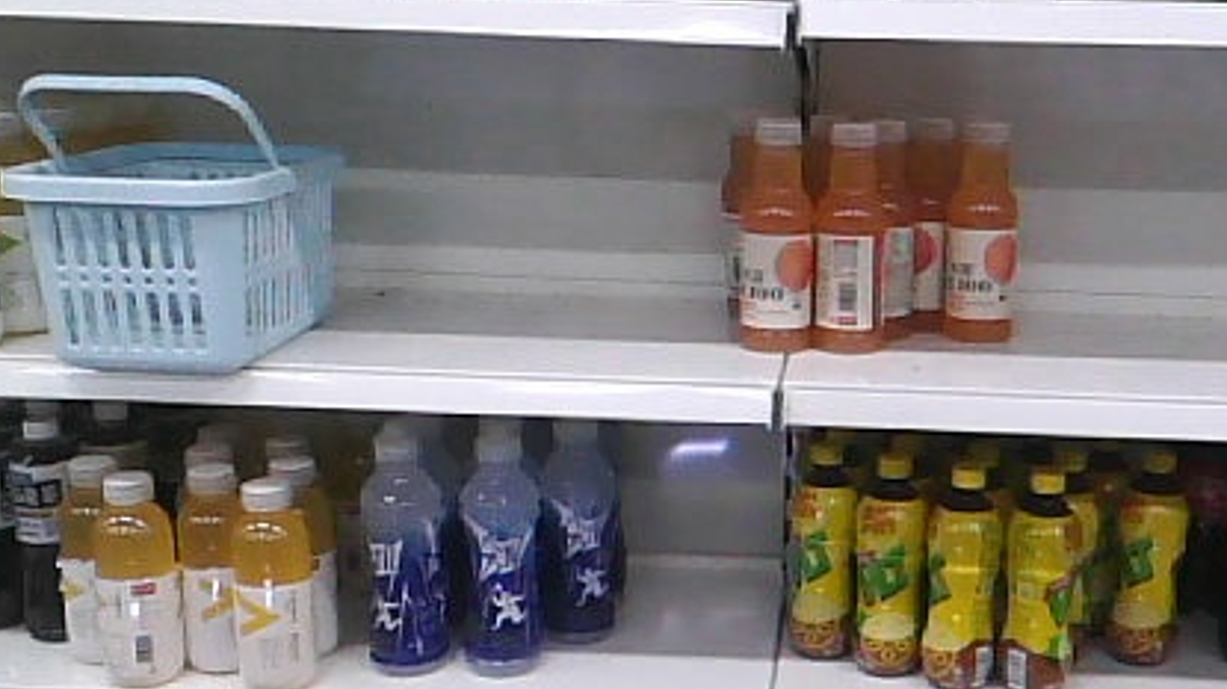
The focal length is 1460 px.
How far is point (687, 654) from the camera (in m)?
1.364
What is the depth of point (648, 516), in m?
1.571
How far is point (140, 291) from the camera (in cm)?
112.2
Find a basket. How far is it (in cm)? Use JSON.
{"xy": [170, 226], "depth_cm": 110.1}
